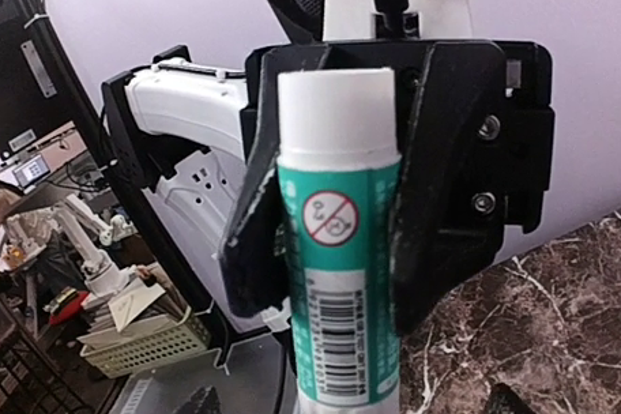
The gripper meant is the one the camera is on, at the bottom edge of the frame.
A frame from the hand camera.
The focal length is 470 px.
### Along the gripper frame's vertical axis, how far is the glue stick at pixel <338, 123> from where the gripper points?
6.1 cm up

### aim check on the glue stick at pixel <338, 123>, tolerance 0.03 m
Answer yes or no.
no

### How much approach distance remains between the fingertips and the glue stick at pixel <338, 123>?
approx. 1.3 cm

